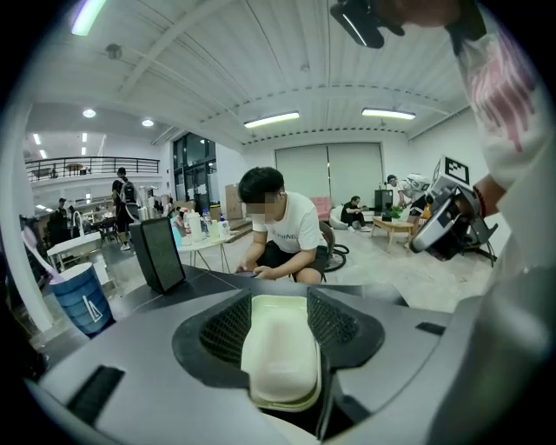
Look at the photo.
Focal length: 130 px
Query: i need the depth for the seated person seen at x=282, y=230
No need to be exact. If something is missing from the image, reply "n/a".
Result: 77 cm.
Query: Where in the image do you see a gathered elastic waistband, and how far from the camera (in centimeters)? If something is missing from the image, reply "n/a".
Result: n/a
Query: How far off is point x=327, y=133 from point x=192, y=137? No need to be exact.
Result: 574 cm.
